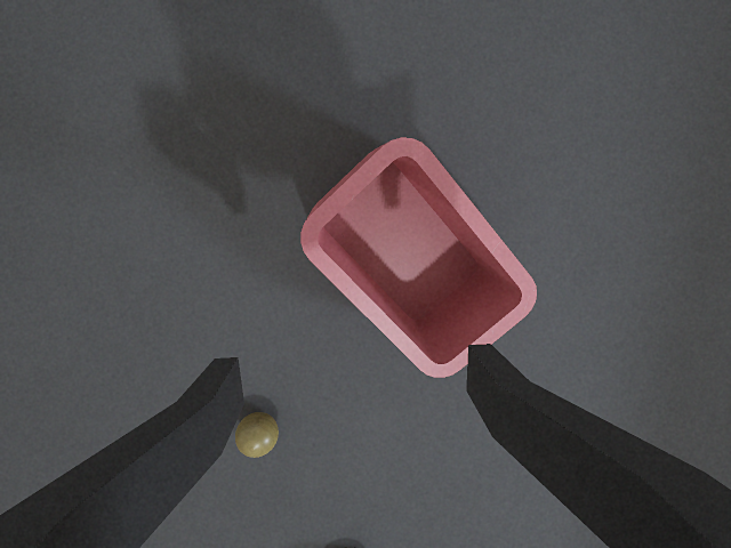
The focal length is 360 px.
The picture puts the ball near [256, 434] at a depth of 23.6 cm.
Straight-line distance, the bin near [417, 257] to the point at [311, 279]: 7.1 cm.
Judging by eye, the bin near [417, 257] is 23.5 cm from the camera.
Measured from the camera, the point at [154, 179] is 21.2 cm away.
